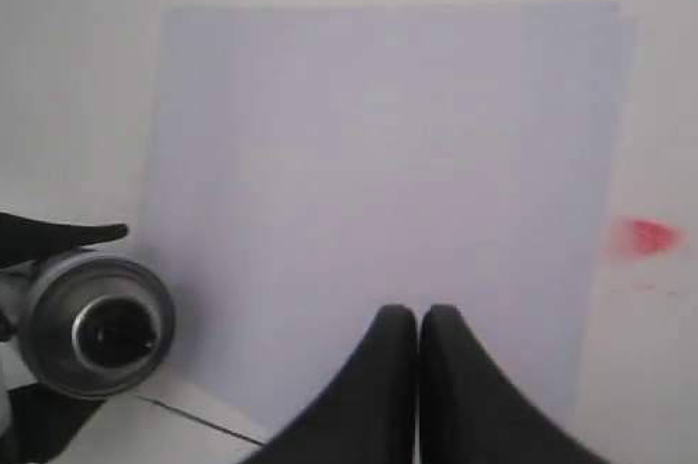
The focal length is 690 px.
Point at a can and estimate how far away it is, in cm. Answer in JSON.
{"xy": [41, 310], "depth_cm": 29.2}
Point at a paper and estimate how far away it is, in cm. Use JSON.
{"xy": [379, 156], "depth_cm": 30.7}
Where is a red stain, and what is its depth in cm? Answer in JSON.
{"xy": [643, 236], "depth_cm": 23.3}
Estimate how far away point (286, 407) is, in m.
0.334
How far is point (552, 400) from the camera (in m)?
0.250
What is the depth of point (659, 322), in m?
0.228
